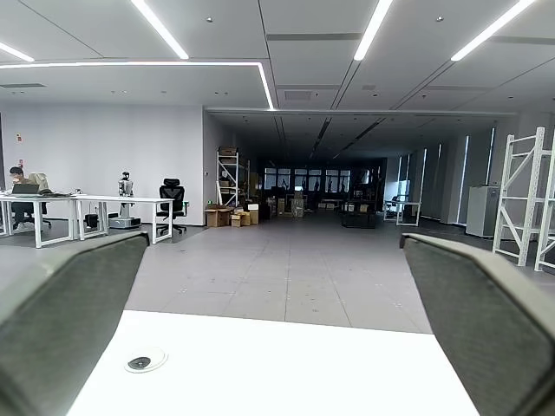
Input: Has pixel (459, 318) got more than 130 mm of space between it and the camera?
Output: No.
Input: is pixel (153, 317) further away than 900 mm from cam
Output: No.
Input: Which of pixel (301, 384) and pixel (384, 341) is at the greater distance from the camera? Use a full sentence.
Output: When pixel (301, 384) and pixel (384, 341) are compared by camera distance, the farther is pixel (384, 341).
Input: What distance is pixel (75, 292) from the camera at? A rough figure will do. Use a full sentence.
Output: The distance between the lens and pixel (75, 292) is 61 mm.
Input: Where along the depth axis is pixel (431, 347), counting from the camera? A rough figure will do. Use a full sentence.
Output: From the look of it, pixel (431, 347) is 416 mm from the camera.
Input: What's the depth of pixel (126, 329) in this frame? A rough figure will do. Use a full sentence.
Output: The camera sees pixel (126, 329) at a depth of 450 mm.
